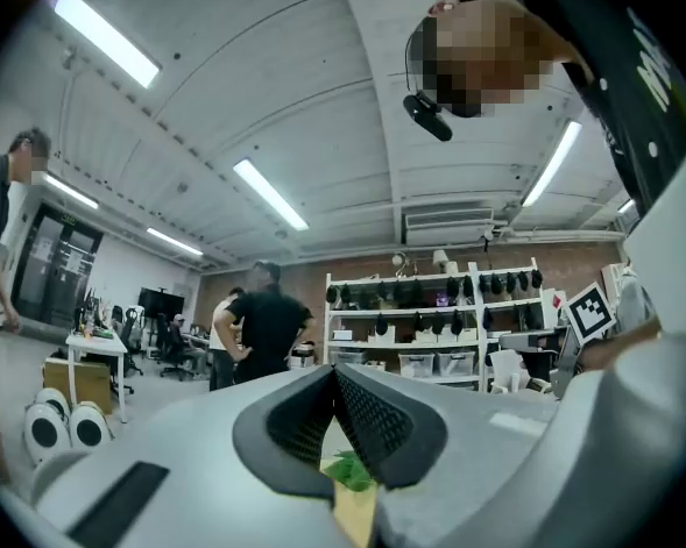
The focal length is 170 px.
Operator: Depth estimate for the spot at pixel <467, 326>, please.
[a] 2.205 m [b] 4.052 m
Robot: a
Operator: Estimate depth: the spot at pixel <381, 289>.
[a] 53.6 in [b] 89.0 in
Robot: b
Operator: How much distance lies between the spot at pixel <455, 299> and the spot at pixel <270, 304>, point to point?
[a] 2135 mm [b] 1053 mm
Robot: a
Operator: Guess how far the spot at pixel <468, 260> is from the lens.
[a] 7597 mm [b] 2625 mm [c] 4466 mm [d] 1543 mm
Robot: b
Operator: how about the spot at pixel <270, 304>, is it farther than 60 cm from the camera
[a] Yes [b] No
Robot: a
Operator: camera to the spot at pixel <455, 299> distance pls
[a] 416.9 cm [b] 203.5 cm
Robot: b
